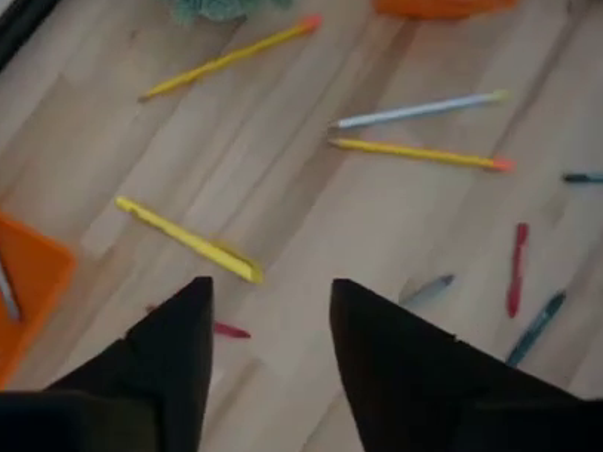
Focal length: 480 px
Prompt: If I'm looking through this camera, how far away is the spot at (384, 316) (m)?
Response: 0.087

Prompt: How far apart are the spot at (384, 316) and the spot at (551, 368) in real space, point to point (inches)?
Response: 18.4

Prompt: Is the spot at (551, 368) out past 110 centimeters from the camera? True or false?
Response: false

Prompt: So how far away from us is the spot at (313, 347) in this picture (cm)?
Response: 41.8

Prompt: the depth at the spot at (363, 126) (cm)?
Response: 44.2

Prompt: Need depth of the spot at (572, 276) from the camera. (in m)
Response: 0.494

